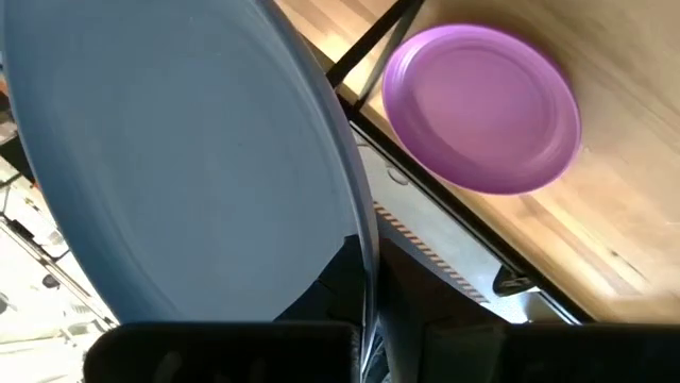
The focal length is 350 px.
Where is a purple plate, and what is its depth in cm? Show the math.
Position in the image: (482, 111)
Opposite edges: (388, 62), (573, 155)
Size in the image = √((573 − 388)² + (155 − 62)²) = 207 px
Real size ≈ 19.0 cm
Distance = focal length × real size ÷ size in the image = 350 × 19.0 ÷ 207 = 32.1 cm
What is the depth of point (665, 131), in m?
0.26
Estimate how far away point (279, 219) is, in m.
0.14
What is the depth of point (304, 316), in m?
0.06
